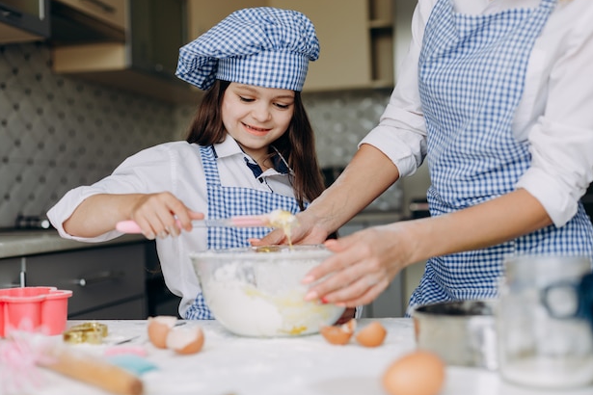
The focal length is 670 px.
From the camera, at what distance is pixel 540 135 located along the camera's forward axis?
3.34ft

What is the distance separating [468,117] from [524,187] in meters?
0.20

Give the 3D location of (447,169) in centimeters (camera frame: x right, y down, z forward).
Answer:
(27, -5, 118)

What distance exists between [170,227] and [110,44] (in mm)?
1956

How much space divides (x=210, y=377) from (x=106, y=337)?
0.98 ft

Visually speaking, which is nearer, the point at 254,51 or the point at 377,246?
the point at 377,246

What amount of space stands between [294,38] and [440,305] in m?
0.77

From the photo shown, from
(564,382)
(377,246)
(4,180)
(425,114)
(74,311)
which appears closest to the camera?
(564,382)

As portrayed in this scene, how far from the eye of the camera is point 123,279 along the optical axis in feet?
7.55

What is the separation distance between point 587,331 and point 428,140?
681 millimetres

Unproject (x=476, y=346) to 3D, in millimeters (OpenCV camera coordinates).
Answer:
(201, 166, 740)

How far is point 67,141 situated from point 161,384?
231cm

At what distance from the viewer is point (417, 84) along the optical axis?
1.34m

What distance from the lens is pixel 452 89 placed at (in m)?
1.15

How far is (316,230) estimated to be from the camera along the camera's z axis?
125cm

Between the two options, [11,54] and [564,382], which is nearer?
[564,382]

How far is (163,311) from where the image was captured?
2.57 meters

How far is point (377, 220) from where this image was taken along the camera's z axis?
3.02 metres

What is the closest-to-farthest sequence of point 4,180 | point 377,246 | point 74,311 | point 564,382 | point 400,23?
1. point 564,382
2. point 377,246
3. point 74,311
4. point 4,180
5. point 400,23

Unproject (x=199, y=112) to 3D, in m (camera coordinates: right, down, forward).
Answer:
(-0.23, -0.20, 1.59)

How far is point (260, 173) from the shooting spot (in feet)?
5.24

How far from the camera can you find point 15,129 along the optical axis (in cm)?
249

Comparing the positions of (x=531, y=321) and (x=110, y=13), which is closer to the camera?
(x=531, y=321)
